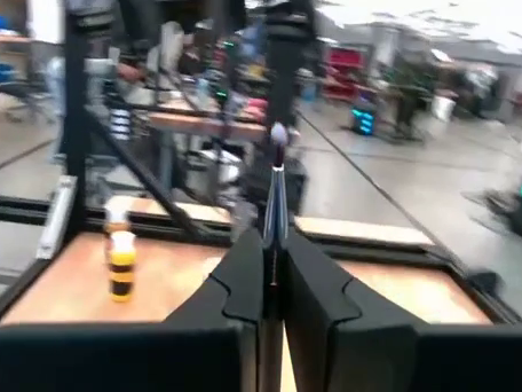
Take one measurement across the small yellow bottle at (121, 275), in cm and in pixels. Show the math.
Physical size ≈ 10.3 cm
Edge pixels: (120, 302), (123, 232)
Apparent size = √((123 − 120)² + (302 − 232)²) = 70 px
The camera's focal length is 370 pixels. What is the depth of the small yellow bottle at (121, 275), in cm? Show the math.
Distance = focal length × physical size ÷ apparent size = 370 × 10.3 ÷ 70 = 54.4 cm
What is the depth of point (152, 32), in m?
0.241
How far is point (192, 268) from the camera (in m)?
0.637
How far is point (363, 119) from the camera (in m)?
5.683
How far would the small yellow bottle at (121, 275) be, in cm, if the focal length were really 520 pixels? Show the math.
Distance = focal length × physical size ÷ apparent size = 520 × 10.3 ÷ 70 = 76.5 cm
